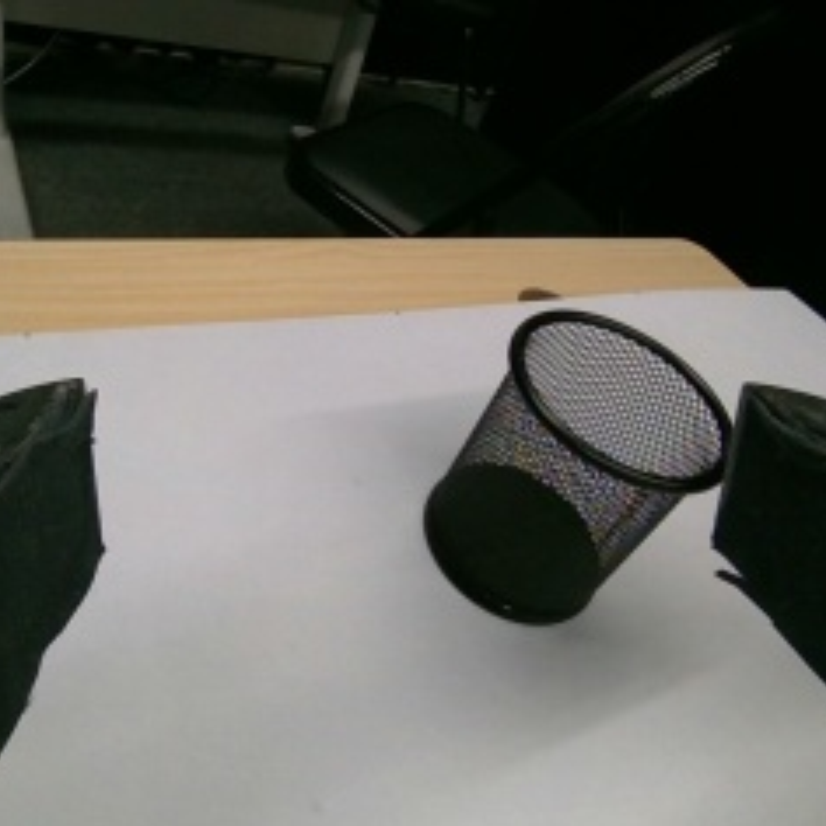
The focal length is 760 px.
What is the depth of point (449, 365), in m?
0.423
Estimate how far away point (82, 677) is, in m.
0.247
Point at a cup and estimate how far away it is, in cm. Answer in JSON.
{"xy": [579, 467], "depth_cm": 25.6}
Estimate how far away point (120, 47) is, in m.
1.976
